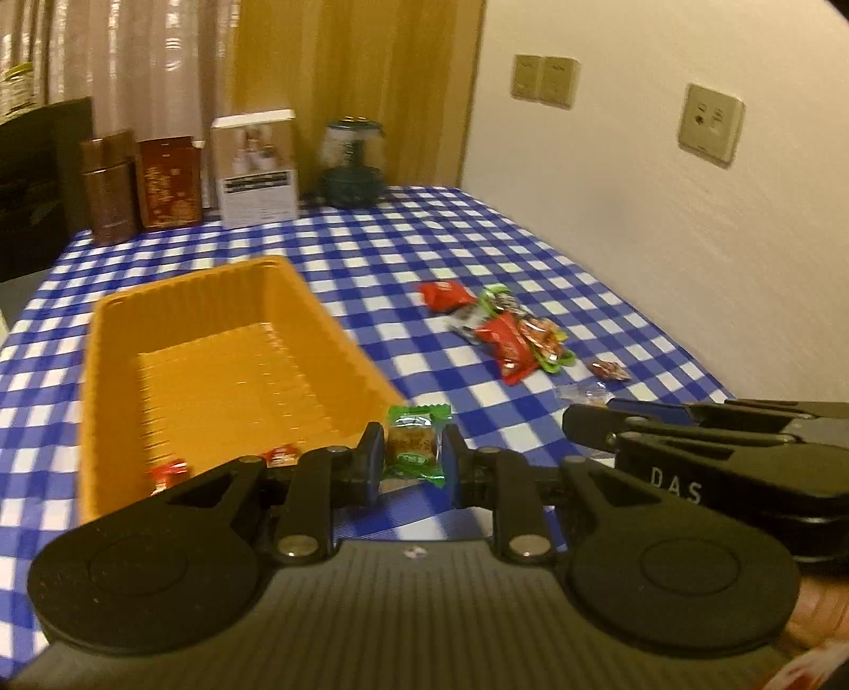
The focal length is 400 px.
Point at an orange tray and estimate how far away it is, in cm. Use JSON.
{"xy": [210, 367], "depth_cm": 34.6}
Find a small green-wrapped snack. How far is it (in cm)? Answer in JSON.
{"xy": [414, 437], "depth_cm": 14.7}
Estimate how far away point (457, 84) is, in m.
0.741
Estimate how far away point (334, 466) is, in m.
0.097
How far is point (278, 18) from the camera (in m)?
0.523
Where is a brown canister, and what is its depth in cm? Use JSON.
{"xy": [107, 159], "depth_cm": 46.5}
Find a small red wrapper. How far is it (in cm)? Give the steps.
Location: (514, 355)
Endpoints: (491, 319), (525, 376)
Size in the image = √((525 - 491)² + (376 - 319)²) = 66 px
Real size ≈ 6.5 cm
Distance from the camera = focal length · real size / size in the image = 400 · 6.5 / 66 = 39.4 cm
